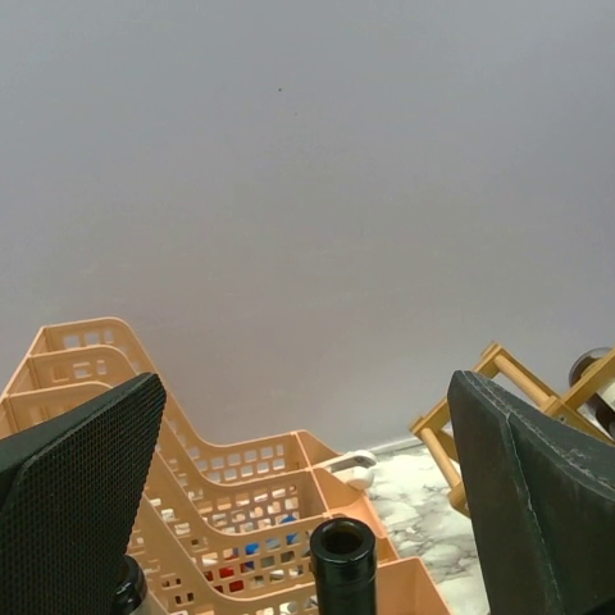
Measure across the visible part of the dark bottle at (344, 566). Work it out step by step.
Actual size ≈ 2.8 cm
Endpoints: (311, 566), (376, 566)
Apparent size = 376 - 311 = 65 px
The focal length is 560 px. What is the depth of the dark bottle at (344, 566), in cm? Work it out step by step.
Distance = focal length * actual size / apparent size = 560 * 2.8 / 65 = 24.1 cm
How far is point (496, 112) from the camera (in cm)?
70.2
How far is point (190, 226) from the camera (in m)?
0.63
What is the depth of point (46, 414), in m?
0.44
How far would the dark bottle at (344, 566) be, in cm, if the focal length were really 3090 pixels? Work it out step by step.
Distance = focal length * actual size / apparent size = 3090 * 2.8 / 65 = 133.1 cm
